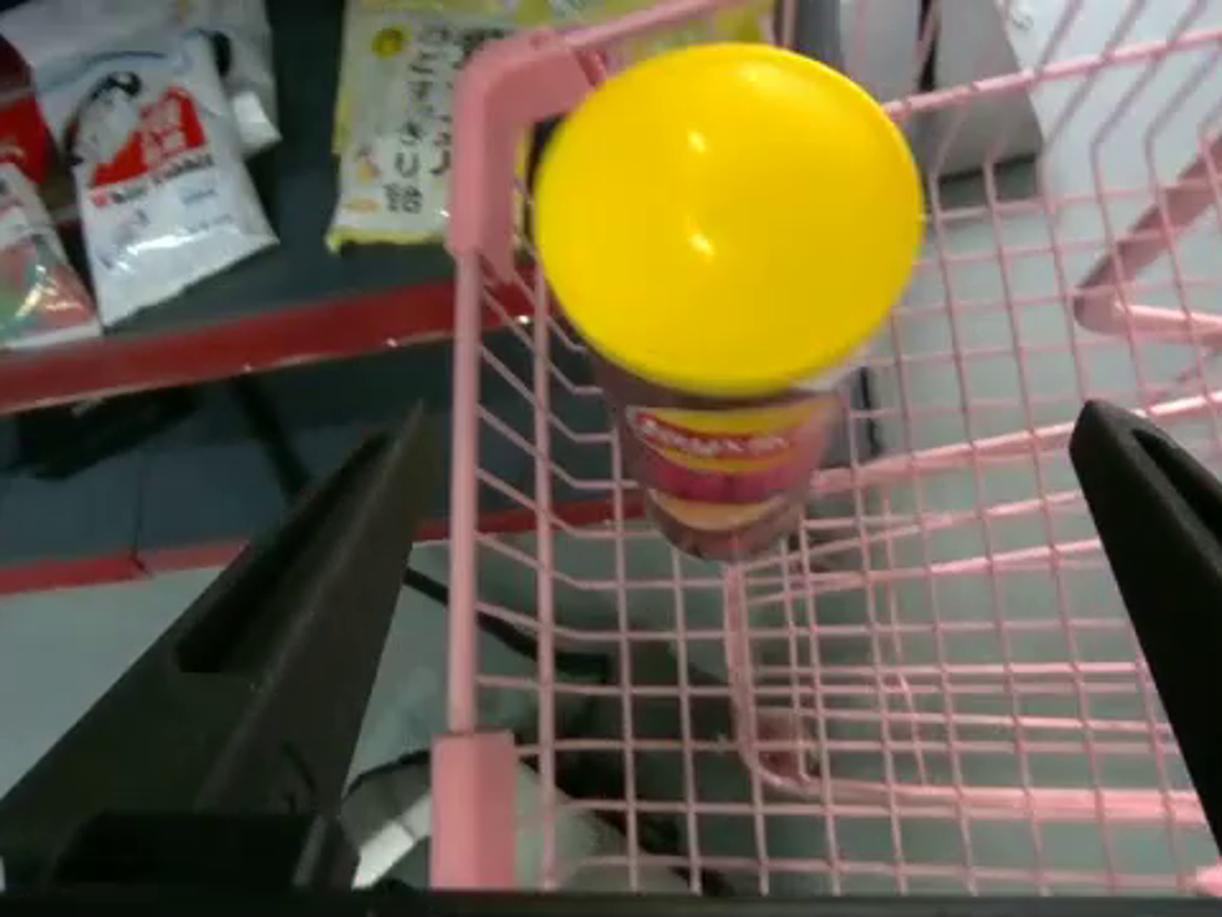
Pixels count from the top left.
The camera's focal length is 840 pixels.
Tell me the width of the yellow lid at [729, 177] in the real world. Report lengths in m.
0.067 meters
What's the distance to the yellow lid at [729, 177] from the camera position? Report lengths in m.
0.141 meters
